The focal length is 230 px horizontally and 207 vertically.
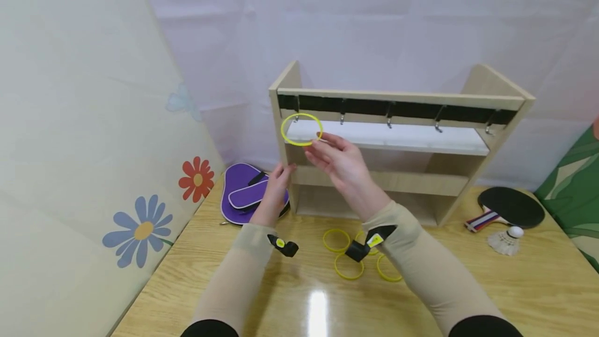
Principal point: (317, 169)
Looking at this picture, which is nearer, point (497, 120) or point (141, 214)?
point (497, 120)

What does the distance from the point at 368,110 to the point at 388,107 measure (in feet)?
0.111

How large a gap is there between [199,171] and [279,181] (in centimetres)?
31.8

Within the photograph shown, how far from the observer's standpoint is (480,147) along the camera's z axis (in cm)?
42.2

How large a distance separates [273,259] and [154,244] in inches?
10.74

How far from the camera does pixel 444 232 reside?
59.9cm

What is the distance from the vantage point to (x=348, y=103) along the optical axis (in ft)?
1.262

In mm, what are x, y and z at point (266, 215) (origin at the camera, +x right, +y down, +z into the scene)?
(-103, 103, 459)

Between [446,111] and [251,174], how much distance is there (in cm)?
58.7

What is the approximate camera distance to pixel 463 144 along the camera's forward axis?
0.433 m

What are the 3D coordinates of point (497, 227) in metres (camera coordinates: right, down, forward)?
(0.471, 0.169, 0.594)

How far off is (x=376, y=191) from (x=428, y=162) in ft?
1.409

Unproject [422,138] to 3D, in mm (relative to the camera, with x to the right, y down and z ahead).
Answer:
(206, -66, 442)

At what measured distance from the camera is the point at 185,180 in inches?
24.14

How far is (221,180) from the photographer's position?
753 mm

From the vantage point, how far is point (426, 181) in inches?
19.87

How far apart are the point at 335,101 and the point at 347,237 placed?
382mm

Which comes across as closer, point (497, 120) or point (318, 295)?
point (497, 120)

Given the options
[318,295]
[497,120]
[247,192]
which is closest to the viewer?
[497,120]

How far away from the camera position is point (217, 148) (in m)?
0.714

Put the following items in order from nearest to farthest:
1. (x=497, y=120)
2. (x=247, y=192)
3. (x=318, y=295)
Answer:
(x=497, y=120) < (x=318, y=295) < (x=247, y=192)

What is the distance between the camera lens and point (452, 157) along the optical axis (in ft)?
2.133
